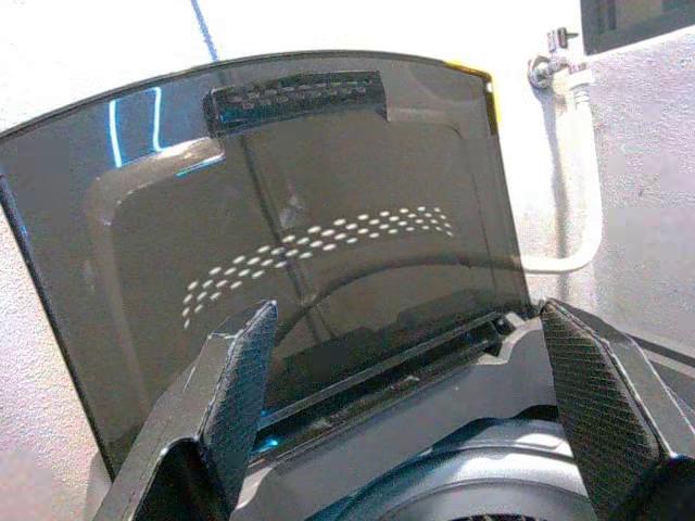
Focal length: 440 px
<question>Find the white hose. Give the pixel, then the depth in mm.</question>
<answer>(582, 185), 667 mm</answer>
<question>Need depth of point (127, 248) from the camera. (in mm) Number only.</question>
<answer>309</answer>
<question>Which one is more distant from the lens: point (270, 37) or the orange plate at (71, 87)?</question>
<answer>Orange plate not found</answer>
<question>the depth at point (527, 100), in mm? Number only.</question>
<answer>655</answer>
<question>Based on this photo, what's the distance between point (10, 372) and the tinted lid at (314, 250), in mm? Number only.</question>
<answer>322</answer>
